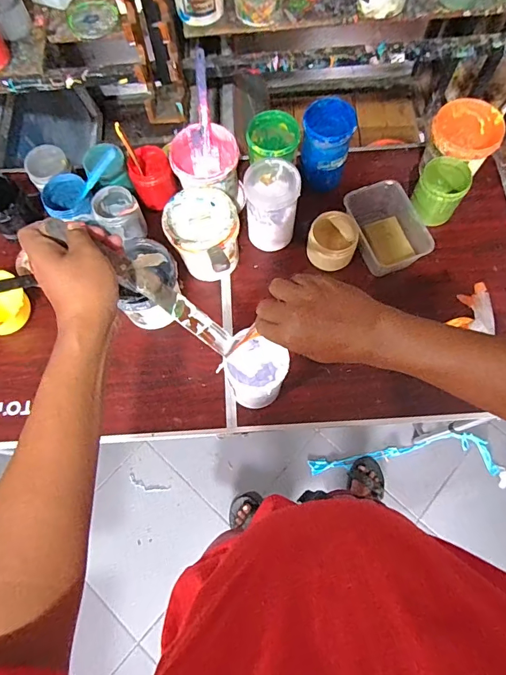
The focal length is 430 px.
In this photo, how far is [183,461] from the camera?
4.515 ft

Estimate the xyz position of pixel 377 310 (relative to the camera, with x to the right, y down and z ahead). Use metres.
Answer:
(0.113, -0.024, 0.387)

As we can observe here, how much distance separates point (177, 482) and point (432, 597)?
118.2 centimetres

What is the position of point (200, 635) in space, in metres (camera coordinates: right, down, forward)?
(-0.037, 0.212, 0.303)

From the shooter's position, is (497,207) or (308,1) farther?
(308,1)

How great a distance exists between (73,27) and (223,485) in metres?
1.258

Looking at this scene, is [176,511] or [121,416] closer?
[121,416]

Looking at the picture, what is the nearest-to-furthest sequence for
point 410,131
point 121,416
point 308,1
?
1. point 121,416
2. point 308,1
3. point 410,131

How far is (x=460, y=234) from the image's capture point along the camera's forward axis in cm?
85.5

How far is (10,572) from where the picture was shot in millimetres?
268

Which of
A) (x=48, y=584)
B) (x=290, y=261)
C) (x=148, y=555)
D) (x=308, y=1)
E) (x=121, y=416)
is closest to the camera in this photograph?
(x=48, y=584)

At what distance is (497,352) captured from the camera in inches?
12.87

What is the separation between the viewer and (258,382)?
29.48 inches

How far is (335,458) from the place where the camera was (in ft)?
4.498

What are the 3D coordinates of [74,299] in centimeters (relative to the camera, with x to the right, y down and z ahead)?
(-14.7, -3.1, 35.1)

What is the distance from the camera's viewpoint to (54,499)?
29.5cm

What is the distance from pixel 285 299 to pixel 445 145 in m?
0.596

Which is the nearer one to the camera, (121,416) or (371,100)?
(121,416)

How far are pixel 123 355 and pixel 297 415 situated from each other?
1.104 feet

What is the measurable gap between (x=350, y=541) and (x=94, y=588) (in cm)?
118.4

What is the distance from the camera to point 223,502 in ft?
4.350

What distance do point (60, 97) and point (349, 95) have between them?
1051 millimetres

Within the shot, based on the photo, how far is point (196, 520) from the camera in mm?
1312
